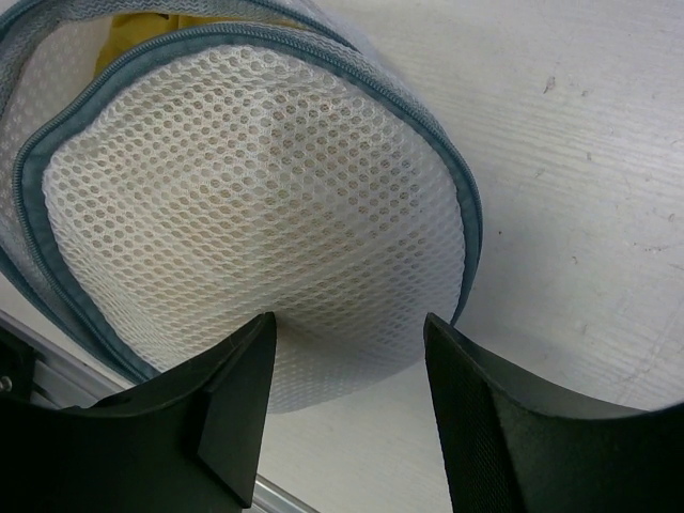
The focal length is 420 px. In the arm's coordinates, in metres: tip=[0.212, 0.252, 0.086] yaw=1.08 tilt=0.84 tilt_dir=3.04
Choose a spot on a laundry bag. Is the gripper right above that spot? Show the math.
Laundry bag: pixel (217, 162)
Spot straight below the gripper: (346, 313)
Gap right in the picture ≈ -0.026 m
Gap up in the picture ≈ 0.050 m
Picture right, in the arm's axes = (cos(yaw), sin(yaw)) = (cos(1.08), sin(1.08)) = (0.471, 0.882)
Picture up, in the arm's axes = (-sin(yaw), cos(yaw)) = (-0.882, 0.471)
Move = gap right × picture right + gap up × picture up = -0.026 × (0.471, 0.882) + 0.050 × (-0.882, 0.471) = (-0.056, 0.001) m
New position = tip + move = (0.212, 0.252) + (-0.056, 0.001) = (0.156, 0.253) m
Distance to move = √((-0.056)² + 0.001²) = 0.056 m
Lined up (within 0.02 m)? 0.056 ≥ 0.02, so no
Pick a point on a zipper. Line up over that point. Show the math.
Zipper: pixel (221, 29)
Spot straight below the gripper: (346, 313)
Gap right in the picture ≈ -0.019 m
Gap up in the picture ≈ 0.084 m
Picture right, in the arm's axes = (cos(yaw), sin(yaw)) = (cos(1.08), sin(1.08)) = (0.471, 0.882)
Picture up, in the arm's axes = (-sin(yaw), cos(yaw)) = (-0.882, 0.471)
Move = gap right × picture right + gap up × picture up = -0.019 × (0.471, 0.882) + 0.084 × (-0.882, 0.471) = (-0.083, 0.023) m
New position = tip + move = (0.212, 0.252) + (-0.083, 0.023) = (0.129, 0.275) m
Distance to move = √((-0.083)² + 0.023²) = 0.086 m
Lined up before moving (within 0.02 m)? 0.086 ≥ 0.02, so no
